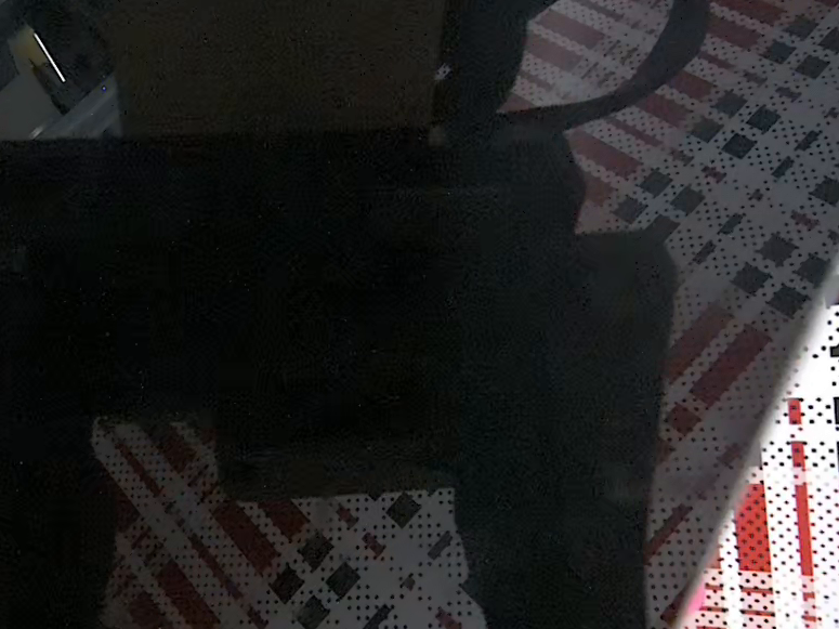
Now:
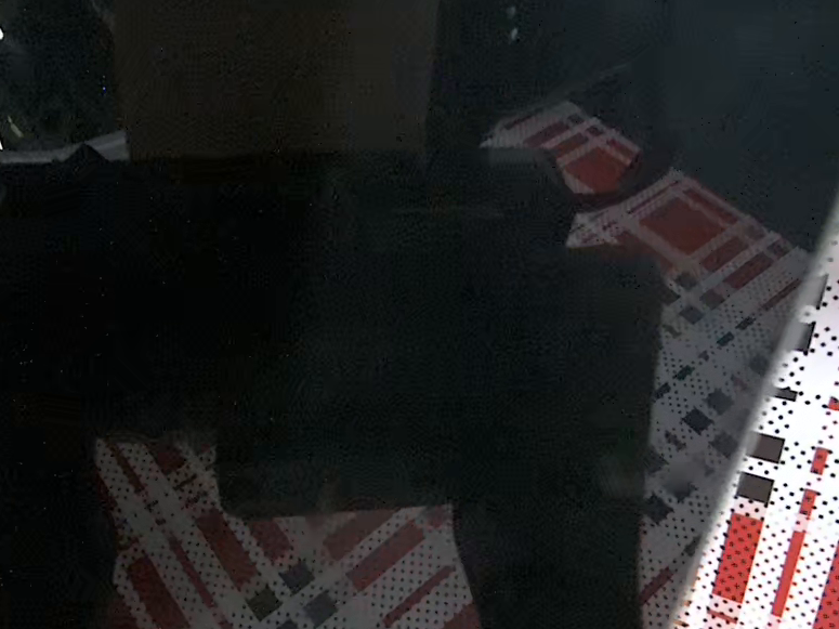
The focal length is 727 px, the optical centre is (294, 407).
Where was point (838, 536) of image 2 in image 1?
out of view
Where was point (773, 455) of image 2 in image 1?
out of view
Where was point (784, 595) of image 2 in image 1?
out of view
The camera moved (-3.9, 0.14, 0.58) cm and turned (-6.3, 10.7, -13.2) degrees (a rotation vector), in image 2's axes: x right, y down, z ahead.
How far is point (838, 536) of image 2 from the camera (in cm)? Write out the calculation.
Match in image 1: out of view, so can't triangulate
Estimated depth ~ 51.2 cm
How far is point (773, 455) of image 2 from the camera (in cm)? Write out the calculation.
Match in image 1: out of view, so can't triangulate
Estimated depth ~ 52.5 cm
